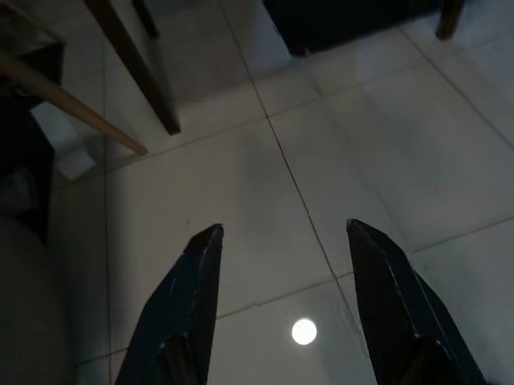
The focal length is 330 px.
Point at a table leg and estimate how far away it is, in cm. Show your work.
Position in the image: (132, 67)
Opposite edges: (126, 69), (143, 59)
Size in pixels = √((143 - 126)² + (69 - 59)²) = 20 px
Physical size ≈ 4.9 cm
Distance = focal length × physical size / size in pixels = 330 × 4.9 / 20 = 80.9 cm
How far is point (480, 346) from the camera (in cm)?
63.6
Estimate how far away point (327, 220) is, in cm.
81.9
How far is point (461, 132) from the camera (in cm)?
87.4
